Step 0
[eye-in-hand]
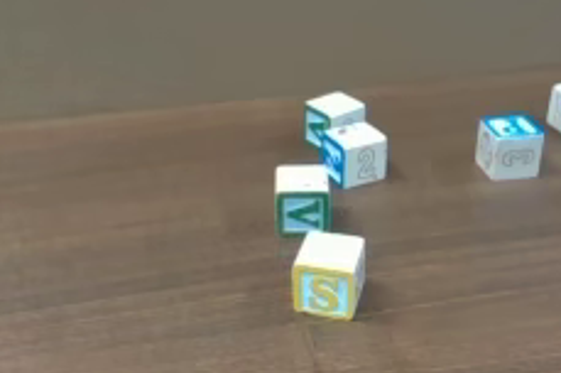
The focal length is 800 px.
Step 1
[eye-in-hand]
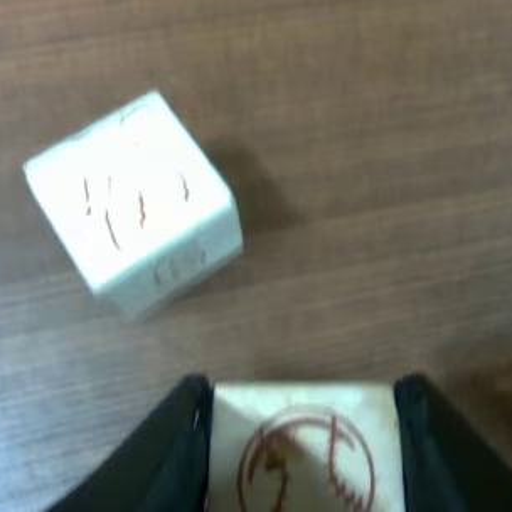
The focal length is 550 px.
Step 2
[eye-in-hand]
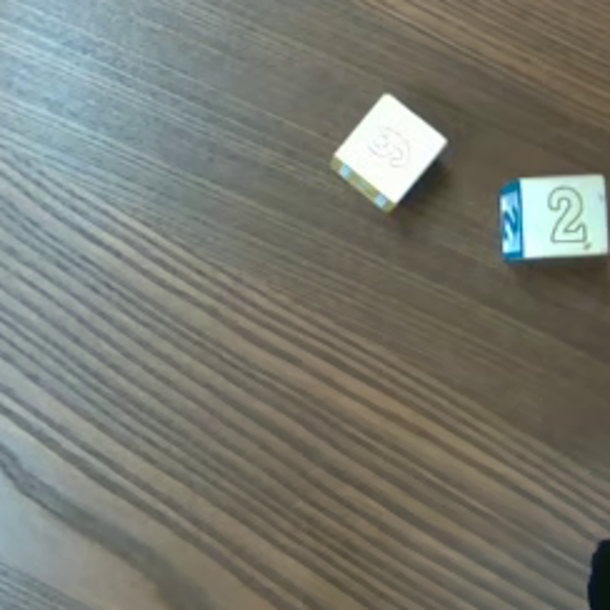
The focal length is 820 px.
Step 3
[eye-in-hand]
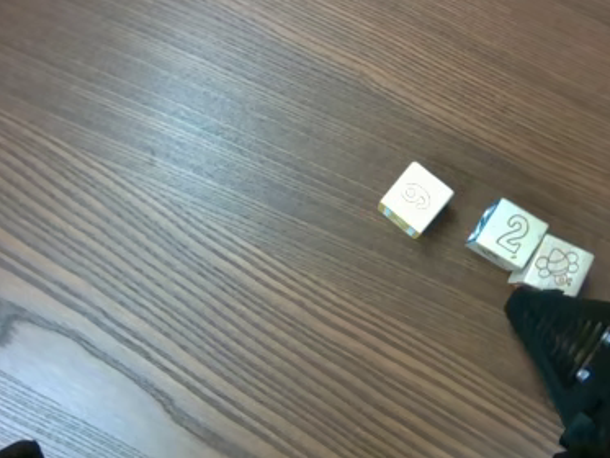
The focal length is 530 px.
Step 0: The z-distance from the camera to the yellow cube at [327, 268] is 37.8 centimetres.
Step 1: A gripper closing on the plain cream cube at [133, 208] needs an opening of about 3.1 centimetres.
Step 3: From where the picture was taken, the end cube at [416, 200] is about 29.6 centimetres away.
